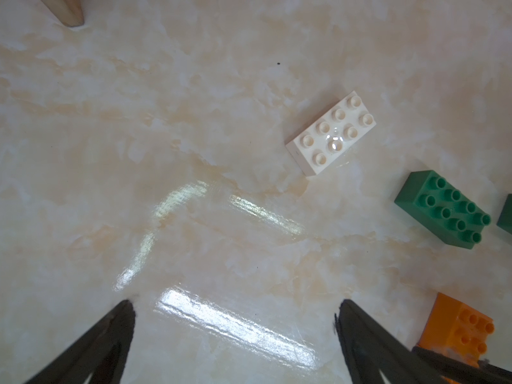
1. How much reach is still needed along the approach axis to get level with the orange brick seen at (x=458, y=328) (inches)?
1.8 inches
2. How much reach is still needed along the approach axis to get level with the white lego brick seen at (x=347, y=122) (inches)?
4.3 inches
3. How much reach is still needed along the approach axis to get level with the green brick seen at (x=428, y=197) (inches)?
3.5 inches
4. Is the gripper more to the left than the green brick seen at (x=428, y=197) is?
yes
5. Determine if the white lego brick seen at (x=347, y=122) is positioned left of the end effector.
no
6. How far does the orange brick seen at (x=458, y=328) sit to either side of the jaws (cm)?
right 17.9 centimeters
